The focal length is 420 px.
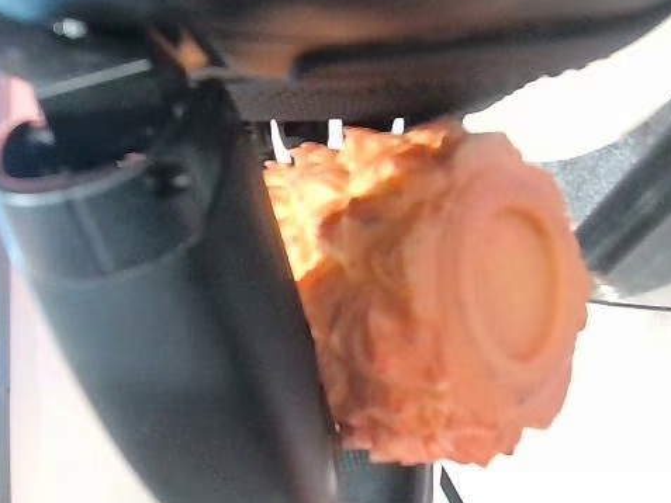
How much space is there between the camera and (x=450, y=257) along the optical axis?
78 mm

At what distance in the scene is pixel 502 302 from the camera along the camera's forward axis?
85 mm

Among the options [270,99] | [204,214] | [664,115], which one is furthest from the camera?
[664,115]

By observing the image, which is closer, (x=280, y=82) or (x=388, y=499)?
(x=280, y=82)

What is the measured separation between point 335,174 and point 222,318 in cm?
5.0

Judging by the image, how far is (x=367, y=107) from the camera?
7.9cm

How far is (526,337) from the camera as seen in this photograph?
8.8cm

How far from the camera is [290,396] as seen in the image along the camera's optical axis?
6.5 centimetres

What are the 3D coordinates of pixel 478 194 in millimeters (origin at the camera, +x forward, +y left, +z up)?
(81, -27, 11)

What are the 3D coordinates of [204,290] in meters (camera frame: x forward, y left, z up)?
(0.051, 0.016, -0.005)

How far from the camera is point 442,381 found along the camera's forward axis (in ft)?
0.252

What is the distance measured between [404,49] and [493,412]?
65mm

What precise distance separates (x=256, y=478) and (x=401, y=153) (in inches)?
2.46

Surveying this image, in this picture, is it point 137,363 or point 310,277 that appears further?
point 310,277

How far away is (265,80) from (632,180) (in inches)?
10.02

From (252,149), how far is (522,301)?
6.3 centimetres

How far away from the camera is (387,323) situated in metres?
0.076

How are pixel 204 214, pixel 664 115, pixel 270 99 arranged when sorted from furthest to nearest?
1. pixel 664 115
2. pixel 270 99
3. pixel 204 214

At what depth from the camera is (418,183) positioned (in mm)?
81

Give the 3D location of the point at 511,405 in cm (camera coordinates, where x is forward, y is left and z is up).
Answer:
(8.4, -3.4, -3.0)

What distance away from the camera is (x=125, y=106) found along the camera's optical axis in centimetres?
4.8

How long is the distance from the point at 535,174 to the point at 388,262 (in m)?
0.038

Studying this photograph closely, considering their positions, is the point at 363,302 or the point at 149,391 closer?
the point at 149,391
